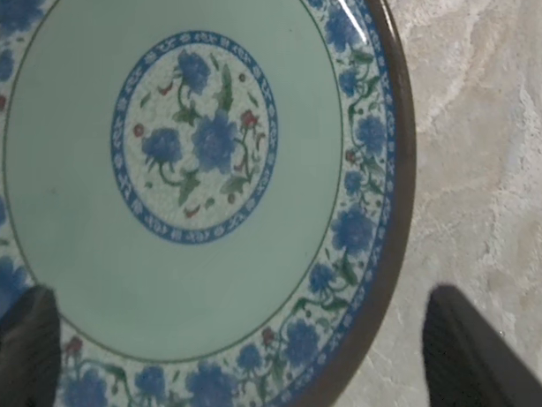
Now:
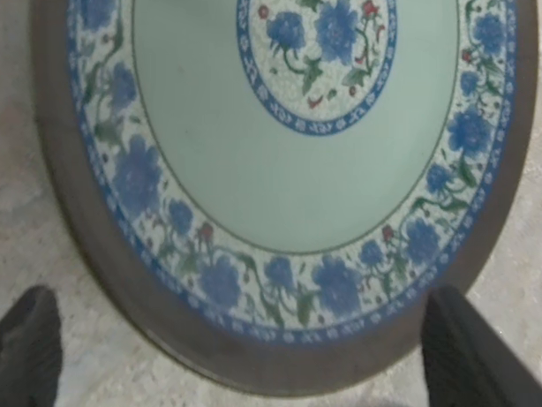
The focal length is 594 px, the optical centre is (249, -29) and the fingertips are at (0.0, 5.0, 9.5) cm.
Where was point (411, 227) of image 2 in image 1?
[292, 328]
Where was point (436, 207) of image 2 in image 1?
[317, 306]
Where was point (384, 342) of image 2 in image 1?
out of view
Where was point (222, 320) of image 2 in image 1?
out of view
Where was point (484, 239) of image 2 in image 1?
[363, 335]
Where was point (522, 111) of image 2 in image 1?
[401, 206]
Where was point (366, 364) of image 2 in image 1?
out of view
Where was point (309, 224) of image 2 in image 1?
[185, 331]
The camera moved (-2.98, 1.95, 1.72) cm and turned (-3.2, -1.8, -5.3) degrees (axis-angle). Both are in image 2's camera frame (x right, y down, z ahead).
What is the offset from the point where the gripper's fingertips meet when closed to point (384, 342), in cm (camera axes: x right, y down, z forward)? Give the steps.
In image 1: out of view, so can't triangulate
Depth by eye ≈ 14.0 cm
Right of the camera ≈ 3.2 cm
Down from the camera ≈ 8.2 cm
From the fingertips = (right, down, depth) - fingertips = (3.2, 8.2, 14.0) - (0.0, 5.0, 9.5) = (3.2, 3.2, 4.5) cm
Would closing now pinch that exact spot? no
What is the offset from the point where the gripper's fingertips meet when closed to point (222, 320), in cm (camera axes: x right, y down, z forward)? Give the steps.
In image 1: out of view, so can't triangulate
Depth by eye ≈ 12.6 cm
Right of the camera ≈ -0.6 cm
Down from the camera ≈ 6.9 cm
From the fingertips = (right, down, depth) - fingertips = (-0.6, 6.9, 12.6) - (0.0, 5.0, 9.5) = (-0.6, 1.9, 3.1) cm
Would closing now pinch that exact spot? no
